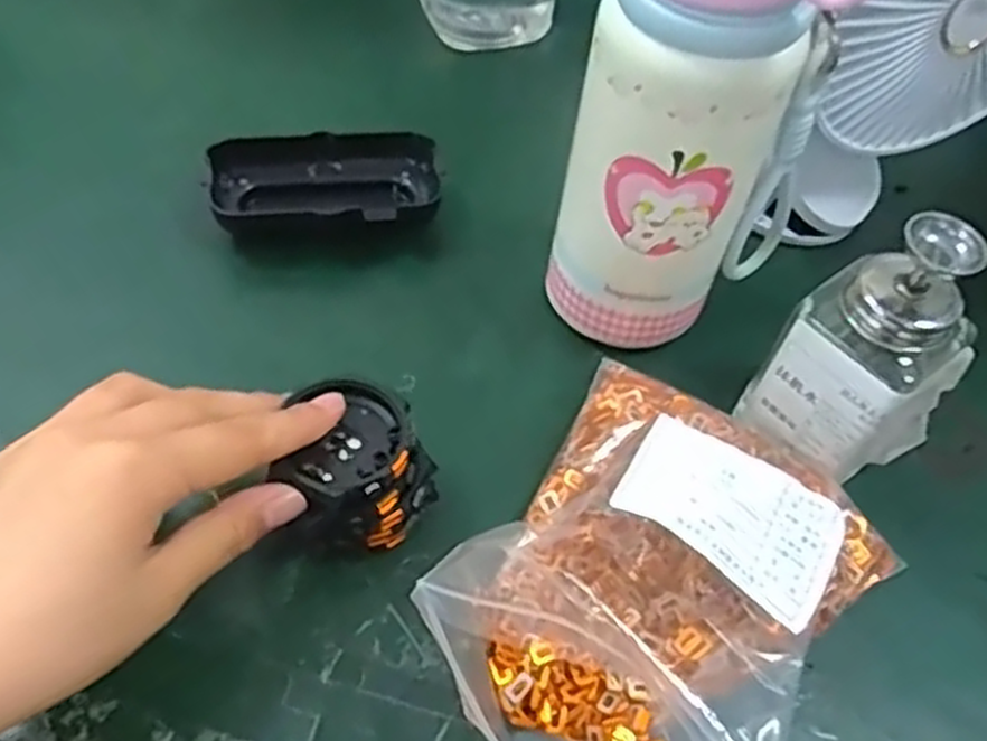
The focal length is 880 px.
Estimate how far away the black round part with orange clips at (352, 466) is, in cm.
32.9
